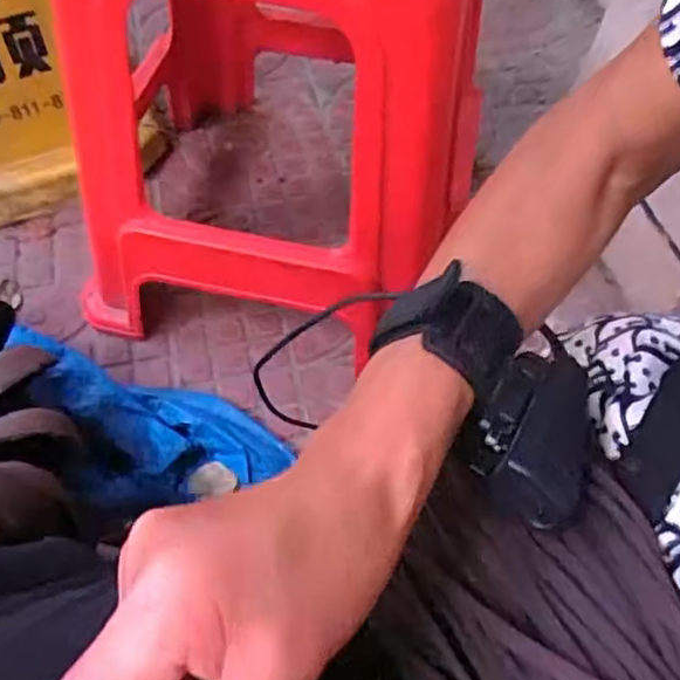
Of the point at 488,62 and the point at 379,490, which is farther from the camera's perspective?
the point at 488,62

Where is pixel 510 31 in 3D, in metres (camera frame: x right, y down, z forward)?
(0.279, -0.503, 1.116)

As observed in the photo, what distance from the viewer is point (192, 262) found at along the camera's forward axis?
0.658 m

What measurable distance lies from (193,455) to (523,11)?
0.926 metres

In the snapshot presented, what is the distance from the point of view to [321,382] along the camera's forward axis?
782 mm

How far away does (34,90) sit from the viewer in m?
0.797

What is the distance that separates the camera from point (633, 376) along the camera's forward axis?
32.0cm

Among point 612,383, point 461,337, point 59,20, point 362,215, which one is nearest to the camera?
point 461,337

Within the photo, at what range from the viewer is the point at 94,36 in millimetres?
516

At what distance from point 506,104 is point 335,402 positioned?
0.549m

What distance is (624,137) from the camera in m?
0.288

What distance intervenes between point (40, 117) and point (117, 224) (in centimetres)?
27.5

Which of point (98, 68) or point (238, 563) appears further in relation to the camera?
point (98, 68)

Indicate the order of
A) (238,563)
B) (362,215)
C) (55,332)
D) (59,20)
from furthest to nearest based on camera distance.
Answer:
(55,332), (362,215), (59,20), (238,563)

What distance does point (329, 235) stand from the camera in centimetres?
88.3

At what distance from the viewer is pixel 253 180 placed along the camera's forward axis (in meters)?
0.926

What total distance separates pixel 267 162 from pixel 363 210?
1.207 ft

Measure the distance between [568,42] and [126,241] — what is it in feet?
2.691

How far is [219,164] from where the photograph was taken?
91.7cm

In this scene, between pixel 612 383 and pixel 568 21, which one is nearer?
pixel 612 383

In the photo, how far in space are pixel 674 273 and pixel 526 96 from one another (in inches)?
16.95

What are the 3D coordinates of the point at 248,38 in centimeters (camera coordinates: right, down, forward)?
(-11.0, -36.4, 82.4)

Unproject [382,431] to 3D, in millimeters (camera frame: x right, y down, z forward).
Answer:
(14, 29, 235)
